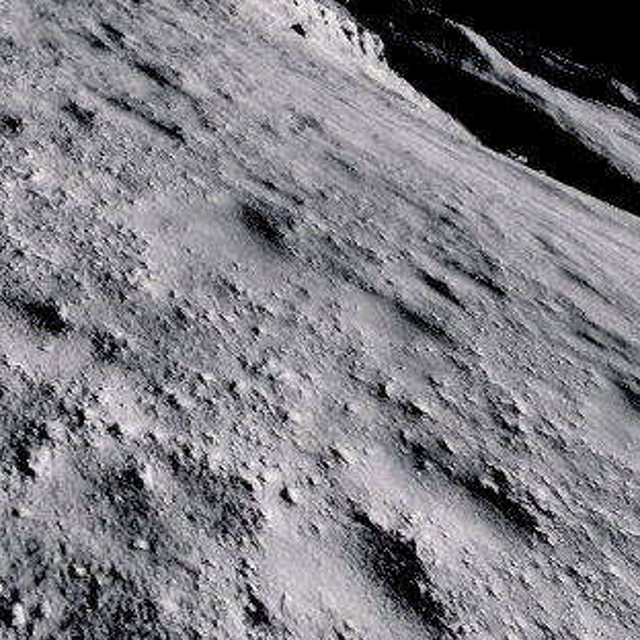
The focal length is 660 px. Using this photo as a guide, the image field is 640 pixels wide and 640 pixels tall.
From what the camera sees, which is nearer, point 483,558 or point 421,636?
point 421,636

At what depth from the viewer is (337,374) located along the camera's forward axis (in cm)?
440

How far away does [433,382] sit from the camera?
4.83m

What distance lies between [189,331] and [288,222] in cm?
272

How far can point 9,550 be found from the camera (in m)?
2.42

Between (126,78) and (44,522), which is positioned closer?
(44,522)

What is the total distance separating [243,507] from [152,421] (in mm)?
648

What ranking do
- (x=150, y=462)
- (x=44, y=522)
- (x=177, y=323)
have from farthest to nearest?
1. (x=177, y=323)
2. (x=150, y=462)
3. (x=44, y=522)

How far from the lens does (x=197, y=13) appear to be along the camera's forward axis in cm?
5305

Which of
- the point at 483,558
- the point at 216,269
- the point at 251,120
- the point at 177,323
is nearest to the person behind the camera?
the point at 483,558

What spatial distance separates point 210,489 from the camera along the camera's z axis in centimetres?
304

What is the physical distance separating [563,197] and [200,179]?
151ft

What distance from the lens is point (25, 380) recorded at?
127 inches

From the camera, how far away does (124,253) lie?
4.73m

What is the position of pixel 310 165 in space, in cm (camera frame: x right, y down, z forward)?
(-8, -216, 908)

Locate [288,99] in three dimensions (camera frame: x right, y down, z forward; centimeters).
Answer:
(-57, -445, 1315)

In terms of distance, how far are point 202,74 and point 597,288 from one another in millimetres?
7530

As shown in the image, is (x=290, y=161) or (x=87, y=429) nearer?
(x=87, y=429)

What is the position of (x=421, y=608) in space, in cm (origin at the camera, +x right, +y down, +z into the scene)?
(46, 124, 287)

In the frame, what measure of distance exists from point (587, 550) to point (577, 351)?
338 centimetres

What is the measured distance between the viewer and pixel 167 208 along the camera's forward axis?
574 centimetres

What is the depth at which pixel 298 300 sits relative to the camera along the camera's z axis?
16.9ft

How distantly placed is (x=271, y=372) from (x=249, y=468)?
943 millimetres
